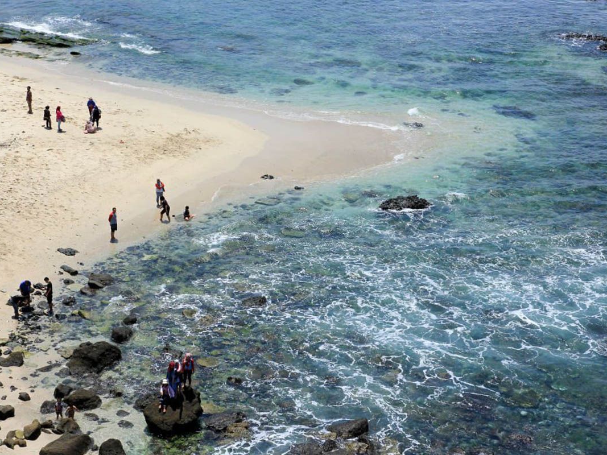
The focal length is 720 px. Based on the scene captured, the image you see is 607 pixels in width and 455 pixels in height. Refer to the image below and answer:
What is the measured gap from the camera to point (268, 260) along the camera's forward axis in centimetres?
3360

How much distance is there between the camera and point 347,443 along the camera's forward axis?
2306cm

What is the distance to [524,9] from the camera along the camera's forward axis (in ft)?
261

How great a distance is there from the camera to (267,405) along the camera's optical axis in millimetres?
24980

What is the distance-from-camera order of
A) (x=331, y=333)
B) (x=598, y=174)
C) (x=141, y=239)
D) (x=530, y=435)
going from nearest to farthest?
(x=530, y=435) → (x=331, y=333) → (x=141, y=239) → (x=598, y=174)

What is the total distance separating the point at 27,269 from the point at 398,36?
48180mm

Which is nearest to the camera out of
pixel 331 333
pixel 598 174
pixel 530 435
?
pixel 530 435

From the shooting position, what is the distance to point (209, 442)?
76.0 feet

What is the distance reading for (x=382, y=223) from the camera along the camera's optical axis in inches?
1456

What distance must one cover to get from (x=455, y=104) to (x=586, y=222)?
19021 mm

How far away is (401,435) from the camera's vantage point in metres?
23.9

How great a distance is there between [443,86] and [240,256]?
30.0 metres

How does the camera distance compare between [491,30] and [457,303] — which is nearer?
[457,303]

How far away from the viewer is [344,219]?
37392 mm

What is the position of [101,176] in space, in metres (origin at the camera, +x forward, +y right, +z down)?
(39.10, -11.07, -2.79)

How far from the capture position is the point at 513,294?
103ft

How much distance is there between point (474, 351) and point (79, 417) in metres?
14.8

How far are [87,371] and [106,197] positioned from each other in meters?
13.9

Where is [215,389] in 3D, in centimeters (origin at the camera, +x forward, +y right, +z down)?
(2565, -316, 582)

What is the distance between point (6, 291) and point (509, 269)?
22138mm

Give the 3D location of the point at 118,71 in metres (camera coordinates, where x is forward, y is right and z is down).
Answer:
(58.28, -15.15, -12.75)

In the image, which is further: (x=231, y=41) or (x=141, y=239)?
(x=231, y=41)

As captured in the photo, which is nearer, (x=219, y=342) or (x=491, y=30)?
(x=219, y=342)
